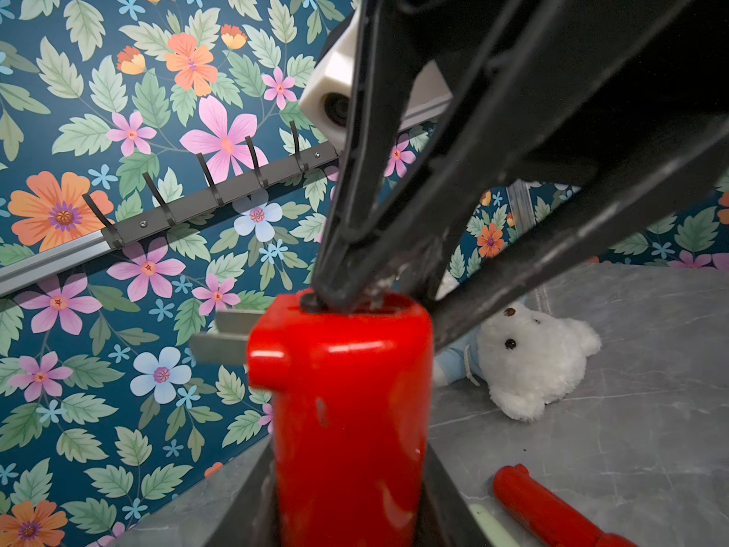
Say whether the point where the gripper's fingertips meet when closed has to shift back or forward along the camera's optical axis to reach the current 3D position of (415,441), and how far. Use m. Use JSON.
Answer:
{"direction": "back", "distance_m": 0.029}

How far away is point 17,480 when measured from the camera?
0.42m

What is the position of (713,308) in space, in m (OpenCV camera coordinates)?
(0.482, 0.046, 0.442)

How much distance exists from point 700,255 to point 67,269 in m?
1.00

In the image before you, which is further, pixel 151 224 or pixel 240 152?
pixel 240 152

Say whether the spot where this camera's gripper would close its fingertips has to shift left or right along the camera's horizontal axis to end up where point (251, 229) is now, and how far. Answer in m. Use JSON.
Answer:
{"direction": "left", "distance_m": 0.195}

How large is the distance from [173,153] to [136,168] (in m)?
0.06

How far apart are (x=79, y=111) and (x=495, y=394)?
66.3cm

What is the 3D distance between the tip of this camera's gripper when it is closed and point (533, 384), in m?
0.34

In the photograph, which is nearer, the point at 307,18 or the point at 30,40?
the point at 30,40

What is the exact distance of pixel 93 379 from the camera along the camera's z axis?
0.45 meters

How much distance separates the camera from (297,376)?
0.06 m

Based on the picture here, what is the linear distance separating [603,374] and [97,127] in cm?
76.5

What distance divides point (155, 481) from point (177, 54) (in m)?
0.64

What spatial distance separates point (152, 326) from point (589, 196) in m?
0.57

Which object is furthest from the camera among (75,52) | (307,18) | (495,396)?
(307,18)

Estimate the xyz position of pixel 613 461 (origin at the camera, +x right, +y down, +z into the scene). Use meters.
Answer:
(0.247, 0.175, 0.312)

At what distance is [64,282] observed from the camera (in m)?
0.42

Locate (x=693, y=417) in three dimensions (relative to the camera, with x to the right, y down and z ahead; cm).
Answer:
(33.4, 13.7, 32.3)

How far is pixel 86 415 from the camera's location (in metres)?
0.45

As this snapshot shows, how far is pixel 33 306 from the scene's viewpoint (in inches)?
16.24

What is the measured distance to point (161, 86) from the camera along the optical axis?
45.4cm

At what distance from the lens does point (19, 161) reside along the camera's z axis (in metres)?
0.39

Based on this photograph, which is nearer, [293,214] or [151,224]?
[151,224]

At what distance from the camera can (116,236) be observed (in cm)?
41.6

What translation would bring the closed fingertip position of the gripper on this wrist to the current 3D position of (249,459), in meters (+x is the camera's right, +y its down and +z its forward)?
(-0.189, 0.240, 0.406)

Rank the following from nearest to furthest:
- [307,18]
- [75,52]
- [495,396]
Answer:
[495,396] < [75,52] < [307,18]
